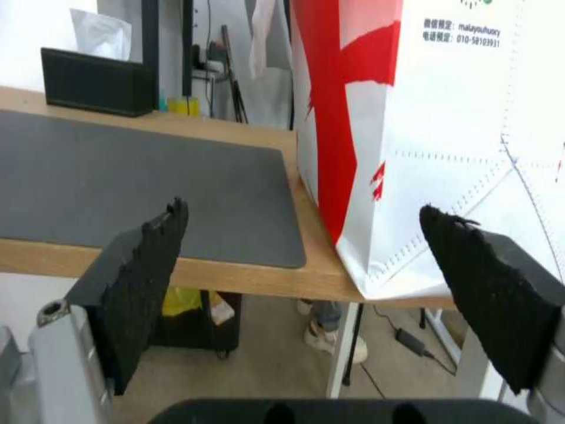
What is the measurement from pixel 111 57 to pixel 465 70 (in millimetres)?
773

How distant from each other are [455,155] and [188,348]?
4.277 ft

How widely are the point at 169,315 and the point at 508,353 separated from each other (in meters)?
1.422

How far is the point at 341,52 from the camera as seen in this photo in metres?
0.230

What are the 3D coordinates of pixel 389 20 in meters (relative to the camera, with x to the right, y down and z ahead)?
(0.078, -0.103, 0.202)

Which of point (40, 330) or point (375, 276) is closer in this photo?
point (40, 330)

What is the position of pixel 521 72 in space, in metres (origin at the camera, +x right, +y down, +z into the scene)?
(0.178, -0.077, 0.208)

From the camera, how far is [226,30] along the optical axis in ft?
8.310

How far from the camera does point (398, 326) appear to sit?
1.734 m

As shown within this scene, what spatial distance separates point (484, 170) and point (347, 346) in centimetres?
109.8

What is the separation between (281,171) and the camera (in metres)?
0.507

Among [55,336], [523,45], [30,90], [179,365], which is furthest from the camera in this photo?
[179,365]

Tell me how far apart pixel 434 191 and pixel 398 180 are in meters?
0.030

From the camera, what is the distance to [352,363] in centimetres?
143.3

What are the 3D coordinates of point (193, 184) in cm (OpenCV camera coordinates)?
(-12.1, -2.8, 39.2)

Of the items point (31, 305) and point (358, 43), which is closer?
point (358, 43)

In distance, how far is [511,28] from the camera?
203 mm

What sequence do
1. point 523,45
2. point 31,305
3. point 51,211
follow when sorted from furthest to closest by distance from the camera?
1. point 31,305
2. point 51,211
3. point 523,45

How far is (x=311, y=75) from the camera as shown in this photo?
0.268 meters

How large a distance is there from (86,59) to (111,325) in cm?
75.4

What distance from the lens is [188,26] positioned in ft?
4.369

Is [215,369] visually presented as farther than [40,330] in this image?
Yes

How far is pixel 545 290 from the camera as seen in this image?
7.6 centimetres
